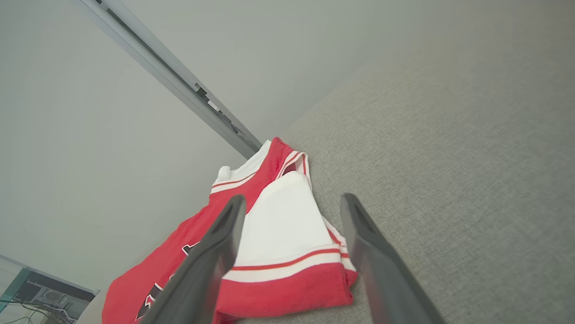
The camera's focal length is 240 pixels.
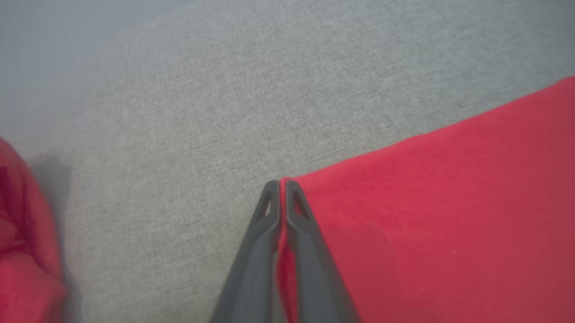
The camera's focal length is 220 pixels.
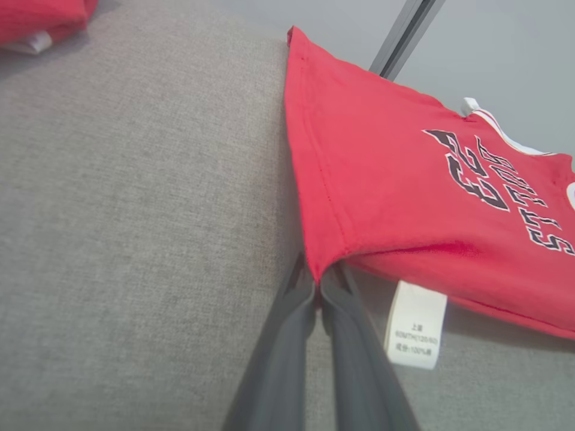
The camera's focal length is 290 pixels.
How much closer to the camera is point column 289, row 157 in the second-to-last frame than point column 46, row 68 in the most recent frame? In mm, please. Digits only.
51
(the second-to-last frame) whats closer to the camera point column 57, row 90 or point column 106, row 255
point column 106, row 255
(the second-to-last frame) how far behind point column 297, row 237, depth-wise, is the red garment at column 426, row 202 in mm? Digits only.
21
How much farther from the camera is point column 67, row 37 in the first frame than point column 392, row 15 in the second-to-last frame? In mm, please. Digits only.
360
